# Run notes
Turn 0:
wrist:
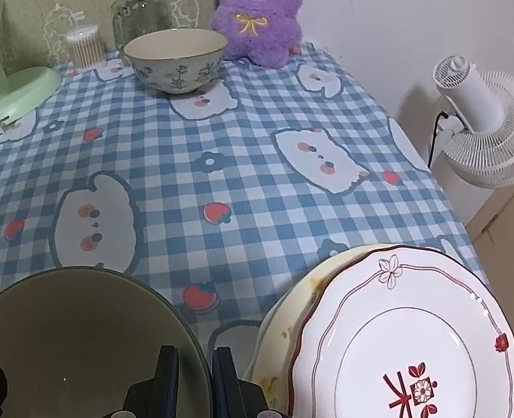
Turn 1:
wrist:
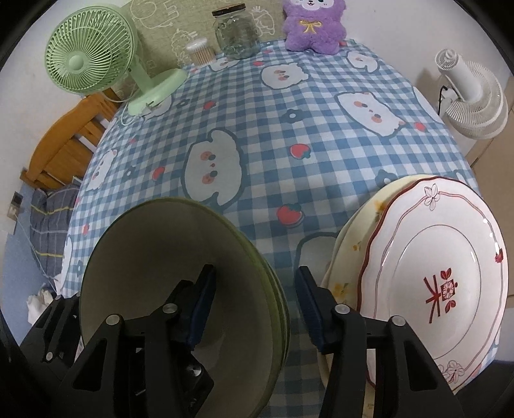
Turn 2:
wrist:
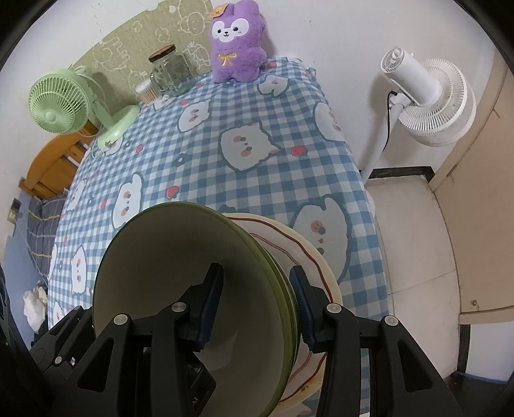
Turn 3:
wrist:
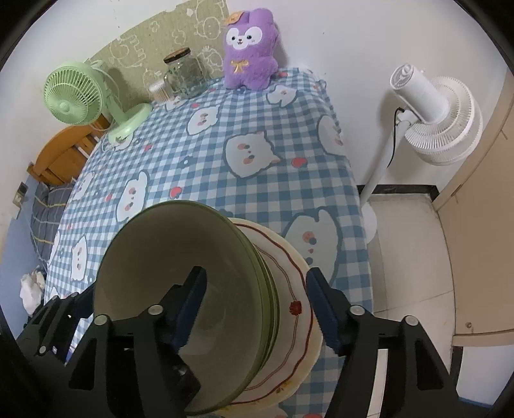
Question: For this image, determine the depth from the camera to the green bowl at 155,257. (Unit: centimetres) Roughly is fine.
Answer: It's 13 cm away.

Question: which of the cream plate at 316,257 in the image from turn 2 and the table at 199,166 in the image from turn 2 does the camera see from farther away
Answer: The table.

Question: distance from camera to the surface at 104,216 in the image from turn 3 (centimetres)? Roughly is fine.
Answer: I'd estimate 31 cm.

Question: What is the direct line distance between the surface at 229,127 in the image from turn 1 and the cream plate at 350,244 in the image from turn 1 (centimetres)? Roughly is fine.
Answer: That's roughly 21 cm.

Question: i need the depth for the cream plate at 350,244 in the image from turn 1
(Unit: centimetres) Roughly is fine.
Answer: The camera is 12 cm from the cream plate at 350,244 in the image from turn 1.

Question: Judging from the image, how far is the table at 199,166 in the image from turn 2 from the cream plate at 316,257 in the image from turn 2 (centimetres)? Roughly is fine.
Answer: Straight line: 22 cm.

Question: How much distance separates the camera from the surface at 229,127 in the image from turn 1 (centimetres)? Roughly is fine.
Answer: 24 cm or so.

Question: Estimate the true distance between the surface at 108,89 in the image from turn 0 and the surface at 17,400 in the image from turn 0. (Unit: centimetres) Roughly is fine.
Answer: 39 cm

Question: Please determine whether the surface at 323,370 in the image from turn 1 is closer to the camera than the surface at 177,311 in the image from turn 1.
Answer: No

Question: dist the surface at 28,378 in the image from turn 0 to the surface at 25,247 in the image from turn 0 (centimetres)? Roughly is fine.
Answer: The distance is about 15 cm.

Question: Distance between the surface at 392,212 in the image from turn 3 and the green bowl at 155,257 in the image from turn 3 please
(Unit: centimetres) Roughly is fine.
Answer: About 115 cm, straight-line.

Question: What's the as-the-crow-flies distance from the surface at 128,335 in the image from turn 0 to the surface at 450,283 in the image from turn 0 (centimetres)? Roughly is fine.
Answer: My estimate is 20 cm.

